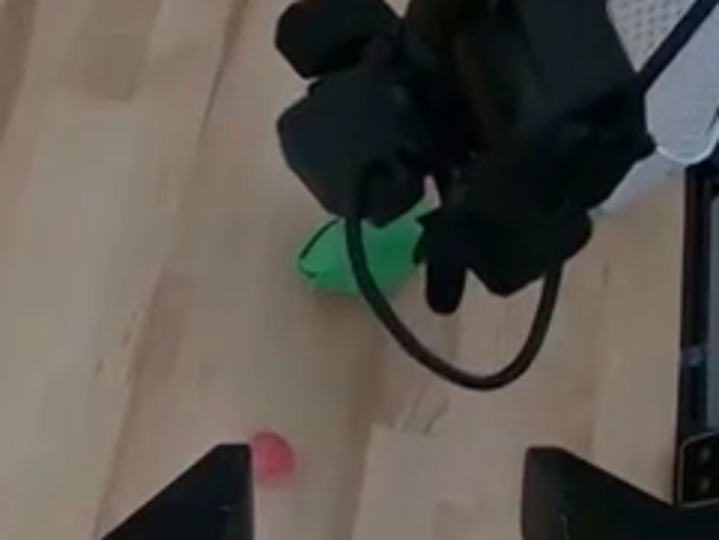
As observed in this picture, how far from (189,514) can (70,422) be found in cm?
45.6

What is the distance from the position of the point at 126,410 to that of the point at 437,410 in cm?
18.2

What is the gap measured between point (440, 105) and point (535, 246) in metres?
0.08

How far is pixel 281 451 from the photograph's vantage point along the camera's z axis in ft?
1.74

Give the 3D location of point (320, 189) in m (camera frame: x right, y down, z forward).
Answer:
(-0.018, -0.035, 0.430)

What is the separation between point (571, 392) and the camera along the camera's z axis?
0.60m

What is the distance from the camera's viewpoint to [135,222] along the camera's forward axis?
0.57 metres

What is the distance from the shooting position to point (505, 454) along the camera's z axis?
0.58 meters

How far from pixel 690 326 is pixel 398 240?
21.9 centimetres

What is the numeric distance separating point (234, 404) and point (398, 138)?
0.646ft

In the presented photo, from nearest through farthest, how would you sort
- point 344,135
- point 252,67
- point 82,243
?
point 344,135 < point 82,243 < point 252,67

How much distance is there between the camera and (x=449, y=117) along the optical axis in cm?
43.2

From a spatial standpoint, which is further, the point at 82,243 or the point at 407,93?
the point at 82,243

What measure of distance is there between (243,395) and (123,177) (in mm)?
152

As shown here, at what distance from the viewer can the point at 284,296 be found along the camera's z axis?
0.58 metres

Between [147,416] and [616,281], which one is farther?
[616,281]

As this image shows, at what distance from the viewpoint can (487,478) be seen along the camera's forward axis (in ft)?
1.86

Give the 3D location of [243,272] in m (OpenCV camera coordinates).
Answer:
(-0.070, 0.002, 0.576)

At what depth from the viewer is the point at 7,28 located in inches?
23.67

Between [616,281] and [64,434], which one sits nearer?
[64,434]

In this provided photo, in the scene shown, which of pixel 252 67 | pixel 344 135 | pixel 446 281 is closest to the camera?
pixel 344 135

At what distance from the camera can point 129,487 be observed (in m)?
0.51

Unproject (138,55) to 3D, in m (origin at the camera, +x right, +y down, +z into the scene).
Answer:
(-0.142, -0.137, 0.618)
